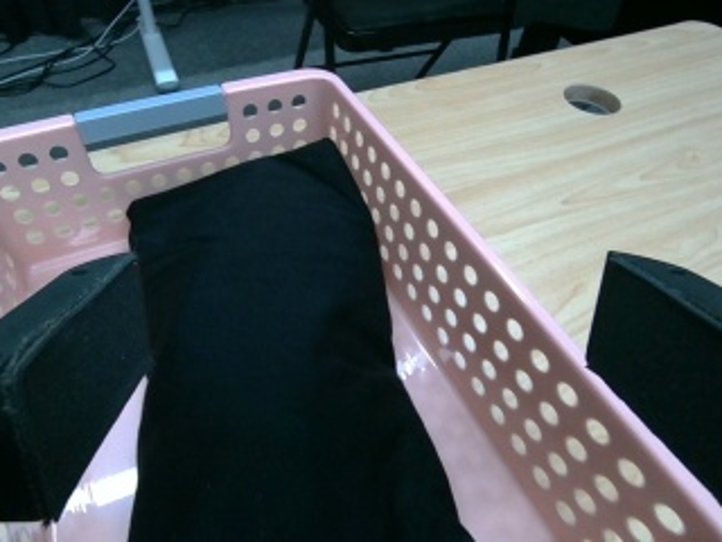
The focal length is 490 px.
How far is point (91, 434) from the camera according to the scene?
0.074m

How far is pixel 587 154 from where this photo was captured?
396 millimetres

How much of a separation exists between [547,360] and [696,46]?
0.527 meters

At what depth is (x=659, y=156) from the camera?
15.82 inches

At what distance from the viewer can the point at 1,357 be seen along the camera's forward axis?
0.191ft

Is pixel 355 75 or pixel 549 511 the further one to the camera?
pixel 355 75

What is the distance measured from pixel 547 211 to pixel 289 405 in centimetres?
24.8

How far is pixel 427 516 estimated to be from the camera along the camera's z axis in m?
0.189

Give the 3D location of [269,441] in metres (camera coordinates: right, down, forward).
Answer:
(-0.033, 0.060, 0.171)

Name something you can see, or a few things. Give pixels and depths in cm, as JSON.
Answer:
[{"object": "black cloth", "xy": [269, 339], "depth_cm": 19.4}, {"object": "basket", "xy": [481, 265], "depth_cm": 20.5}]

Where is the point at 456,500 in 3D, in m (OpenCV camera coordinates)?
(0.042, 0.101, 0.218)

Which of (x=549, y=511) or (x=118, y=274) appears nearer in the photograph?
(x=118, y=274)

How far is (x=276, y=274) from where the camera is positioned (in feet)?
0.715

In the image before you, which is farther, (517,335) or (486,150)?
(486,150)

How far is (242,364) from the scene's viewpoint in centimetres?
18.6

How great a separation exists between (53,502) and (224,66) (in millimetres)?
1794

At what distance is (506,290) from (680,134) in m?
0.334

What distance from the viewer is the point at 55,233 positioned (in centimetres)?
27.2
